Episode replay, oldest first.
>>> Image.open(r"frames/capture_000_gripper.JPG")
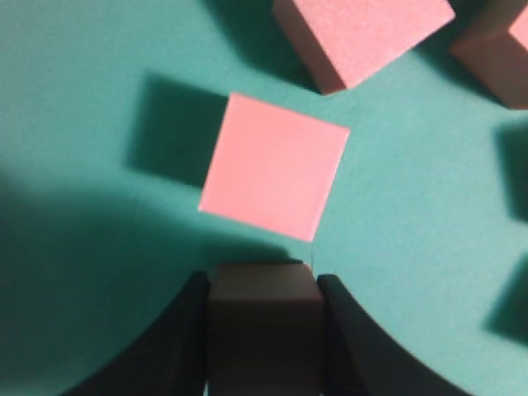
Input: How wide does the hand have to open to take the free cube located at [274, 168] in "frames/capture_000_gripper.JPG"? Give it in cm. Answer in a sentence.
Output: The true width of the free cube located at [274, 168] in "frames/capture_000_gripper.JPG" is 3.0 cm.
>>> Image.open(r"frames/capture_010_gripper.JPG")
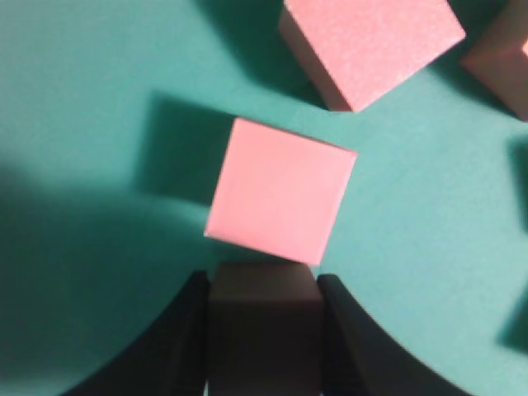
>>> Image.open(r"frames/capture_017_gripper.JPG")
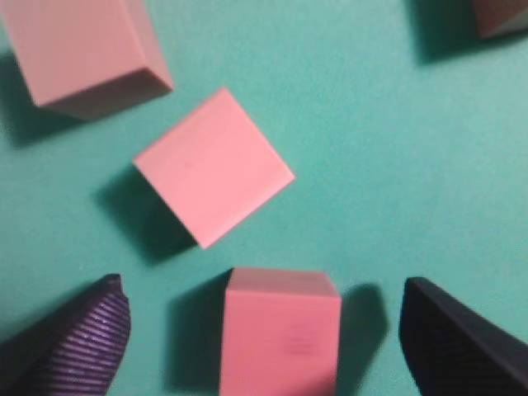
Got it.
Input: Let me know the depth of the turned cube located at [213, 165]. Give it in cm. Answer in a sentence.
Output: The camera sees the turned cube located at [213, 165] at a depth of 10.3 cm.
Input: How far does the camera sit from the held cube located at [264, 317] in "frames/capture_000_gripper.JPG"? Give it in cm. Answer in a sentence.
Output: The camera is separated from the held cube located at [264, 317] in "frames/capture_000_gripper.JPG" by 9.5 cm.
